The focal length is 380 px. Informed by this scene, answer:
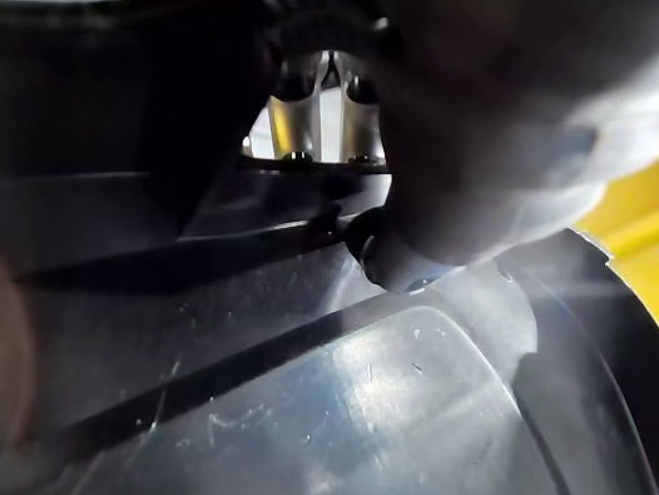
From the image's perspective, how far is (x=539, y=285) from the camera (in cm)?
17.6

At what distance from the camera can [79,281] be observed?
119 millimetres

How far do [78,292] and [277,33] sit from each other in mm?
96

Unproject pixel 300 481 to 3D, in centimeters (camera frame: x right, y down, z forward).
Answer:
(-1.0, 7.7, 12.1)

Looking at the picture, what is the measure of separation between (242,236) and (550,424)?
16.3cm

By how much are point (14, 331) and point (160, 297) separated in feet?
0.122

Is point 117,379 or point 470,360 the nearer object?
point 117,379

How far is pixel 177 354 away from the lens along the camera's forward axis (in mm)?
122

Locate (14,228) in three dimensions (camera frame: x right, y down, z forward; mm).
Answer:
(-90, -5, 113)

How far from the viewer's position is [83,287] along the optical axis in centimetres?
11.9

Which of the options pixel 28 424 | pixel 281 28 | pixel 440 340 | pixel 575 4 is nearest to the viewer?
pixel 575 4

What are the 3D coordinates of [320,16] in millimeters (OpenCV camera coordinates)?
(-1, -37, 64)

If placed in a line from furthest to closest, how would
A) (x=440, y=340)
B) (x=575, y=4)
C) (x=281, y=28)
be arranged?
(x=440, y=340) → (x=281, y=28) → (x=575, y=4)

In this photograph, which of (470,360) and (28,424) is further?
(470,360)

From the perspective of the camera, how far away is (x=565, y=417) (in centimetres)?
16.5

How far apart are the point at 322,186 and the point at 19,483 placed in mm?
112

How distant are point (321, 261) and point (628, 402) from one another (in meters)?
0.150

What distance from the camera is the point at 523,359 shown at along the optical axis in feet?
0.563

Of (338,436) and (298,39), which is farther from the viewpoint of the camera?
(338,436)

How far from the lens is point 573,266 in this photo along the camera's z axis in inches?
6.51

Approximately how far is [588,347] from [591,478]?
6.0 centimetres

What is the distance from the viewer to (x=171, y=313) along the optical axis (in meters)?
0.126

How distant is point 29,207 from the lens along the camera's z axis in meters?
0.117
